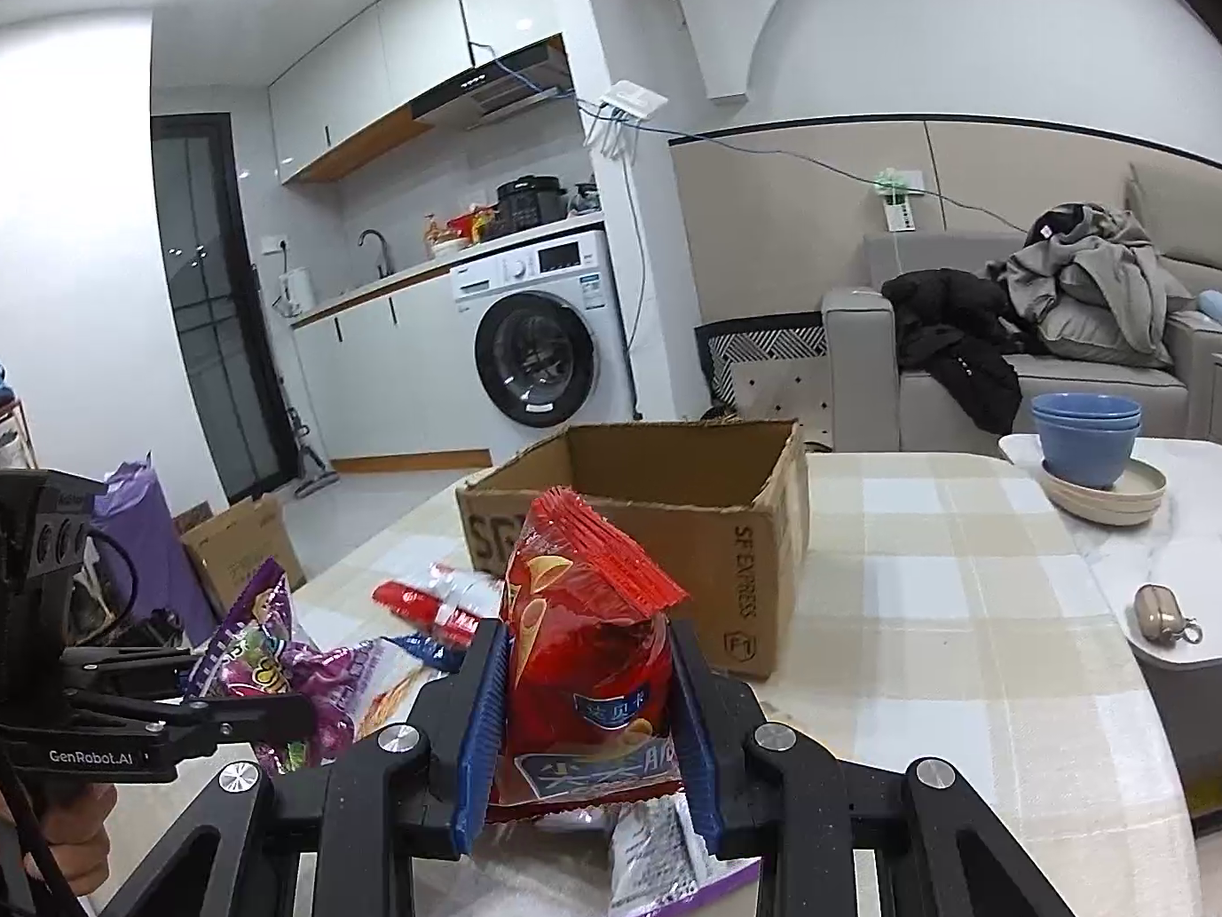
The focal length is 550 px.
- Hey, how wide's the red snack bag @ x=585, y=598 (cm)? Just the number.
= 3.0
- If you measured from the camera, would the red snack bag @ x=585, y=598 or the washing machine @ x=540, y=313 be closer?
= red snack bag
